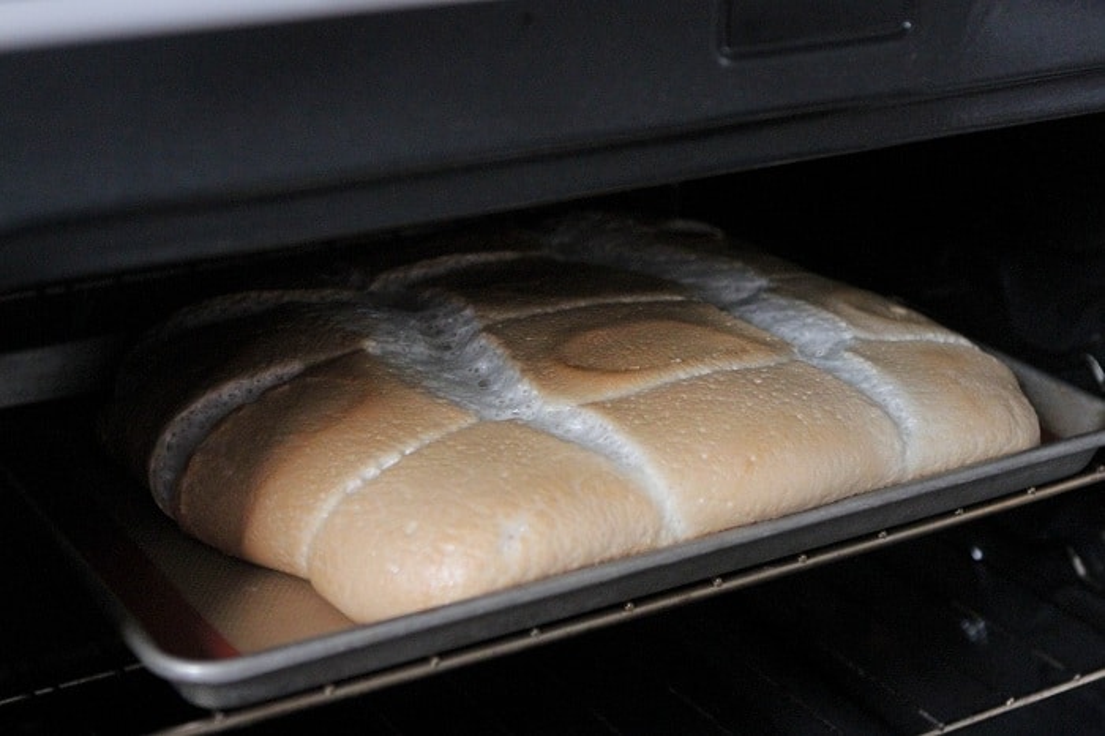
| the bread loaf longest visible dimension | 39 cm |
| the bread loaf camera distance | 95 cm |
